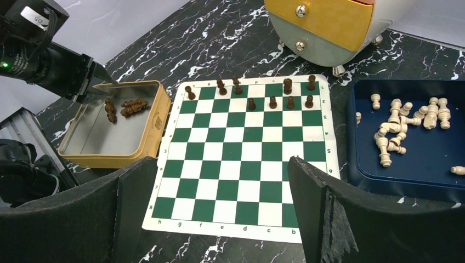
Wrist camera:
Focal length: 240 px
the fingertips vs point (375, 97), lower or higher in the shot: lower
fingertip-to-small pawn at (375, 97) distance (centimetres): 40
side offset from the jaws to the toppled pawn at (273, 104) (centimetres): right 9
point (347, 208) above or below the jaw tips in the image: below
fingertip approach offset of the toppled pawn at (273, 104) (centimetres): 27
